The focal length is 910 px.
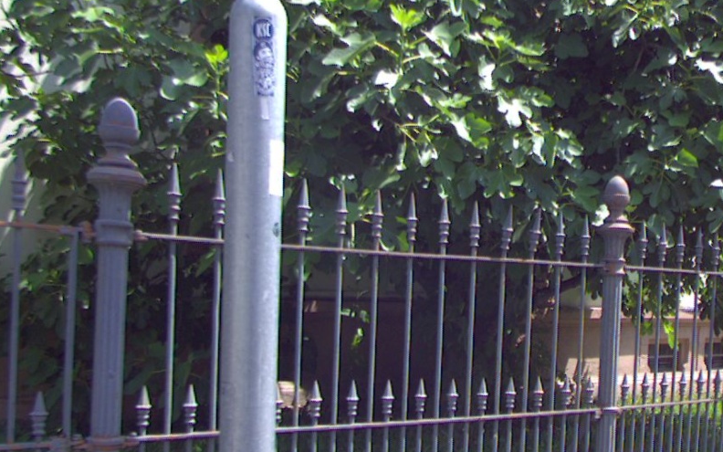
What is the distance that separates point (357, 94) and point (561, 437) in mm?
2798

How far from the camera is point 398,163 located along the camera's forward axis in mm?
4225

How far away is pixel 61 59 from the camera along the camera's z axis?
157 inches

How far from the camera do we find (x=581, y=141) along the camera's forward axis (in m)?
4.49

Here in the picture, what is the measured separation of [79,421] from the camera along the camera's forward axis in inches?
247

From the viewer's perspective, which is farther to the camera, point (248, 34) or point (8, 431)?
point (8, 431)

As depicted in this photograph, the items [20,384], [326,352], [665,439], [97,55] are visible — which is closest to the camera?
[20,384]

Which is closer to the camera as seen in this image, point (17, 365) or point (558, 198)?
point (17, 365)

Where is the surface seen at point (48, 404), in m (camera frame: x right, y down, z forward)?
(-0.84, 0.47, 2.51)

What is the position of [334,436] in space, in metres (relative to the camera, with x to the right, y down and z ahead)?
(-0.17, 1.27, 5.66)

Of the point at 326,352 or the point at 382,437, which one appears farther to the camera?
the point at 326,352

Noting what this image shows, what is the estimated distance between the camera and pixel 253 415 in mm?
6550

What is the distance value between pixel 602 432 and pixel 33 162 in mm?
4403

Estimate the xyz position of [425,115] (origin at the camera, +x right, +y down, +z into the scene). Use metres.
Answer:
(0.30, -0.47, 4.10)

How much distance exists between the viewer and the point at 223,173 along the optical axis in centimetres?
408

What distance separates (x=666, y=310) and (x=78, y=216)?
7350mm

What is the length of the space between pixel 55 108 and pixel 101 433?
204 cm

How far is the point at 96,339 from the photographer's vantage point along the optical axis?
257 inches

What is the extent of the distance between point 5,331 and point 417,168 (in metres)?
2.94

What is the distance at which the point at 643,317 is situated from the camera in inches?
331

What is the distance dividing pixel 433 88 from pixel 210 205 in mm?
1250

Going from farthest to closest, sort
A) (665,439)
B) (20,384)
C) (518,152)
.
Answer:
(665,439) → (518,152) → (20,384)

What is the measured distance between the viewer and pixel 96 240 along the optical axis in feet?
19.8
